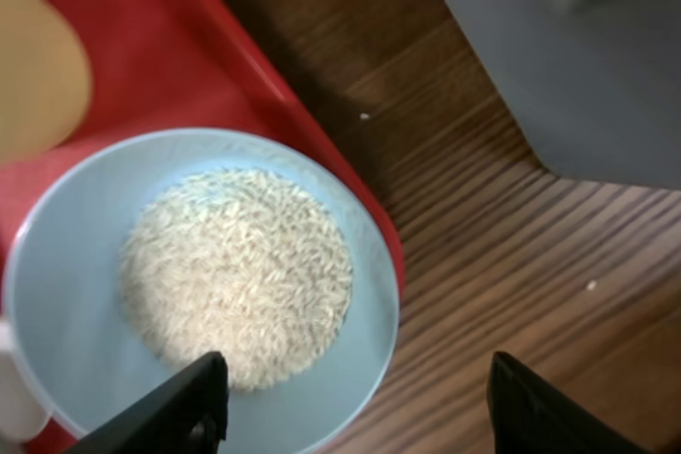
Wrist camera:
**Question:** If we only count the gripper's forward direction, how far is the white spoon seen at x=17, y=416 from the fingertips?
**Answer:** 46 mm.

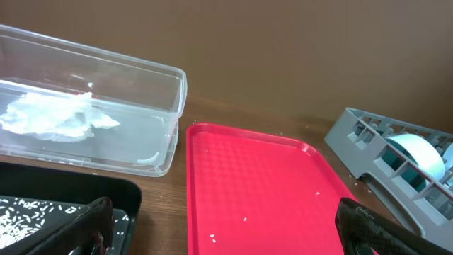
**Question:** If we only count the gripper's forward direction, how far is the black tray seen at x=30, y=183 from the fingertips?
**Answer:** 120 mm.

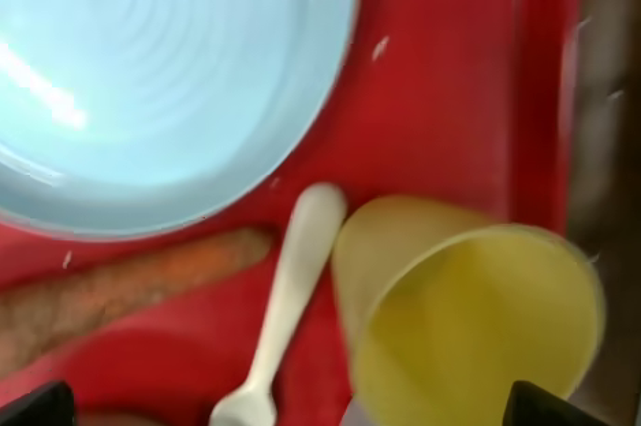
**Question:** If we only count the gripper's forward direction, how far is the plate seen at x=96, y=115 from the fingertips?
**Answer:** 108 mm.

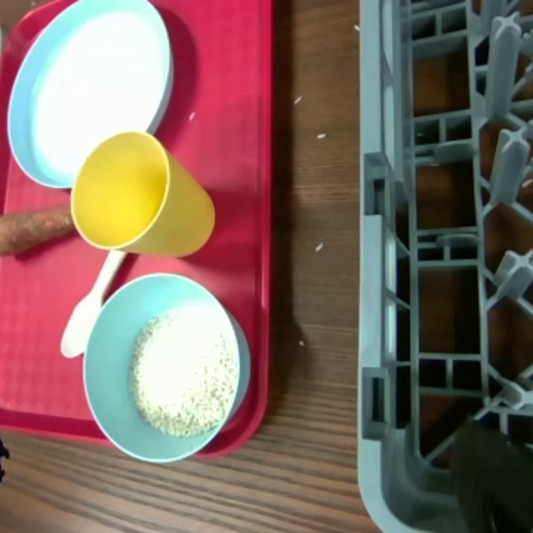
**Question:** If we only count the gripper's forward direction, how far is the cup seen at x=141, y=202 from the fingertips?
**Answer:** 260 mm.

